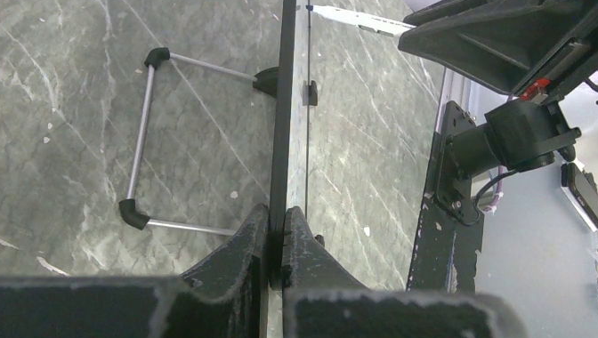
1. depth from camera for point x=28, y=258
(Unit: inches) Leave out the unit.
9.2
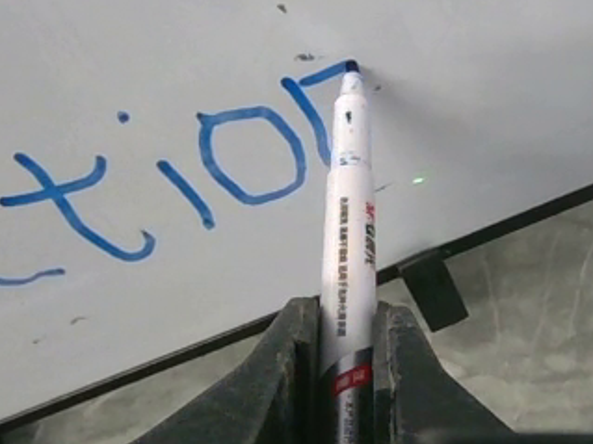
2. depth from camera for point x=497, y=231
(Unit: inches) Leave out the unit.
9.1
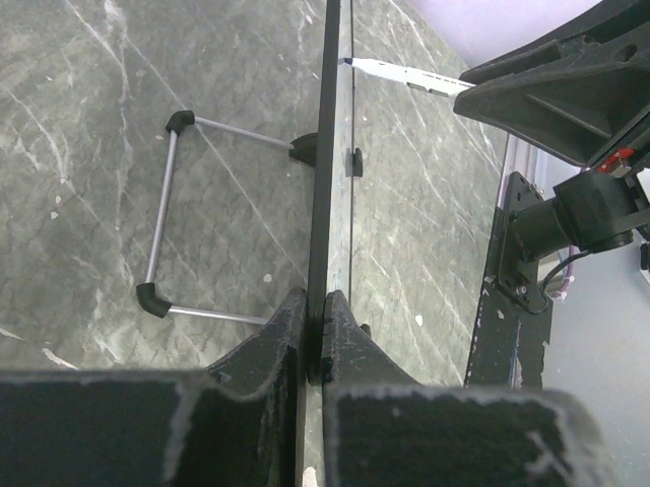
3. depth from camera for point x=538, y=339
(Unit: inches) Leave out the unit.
19.8
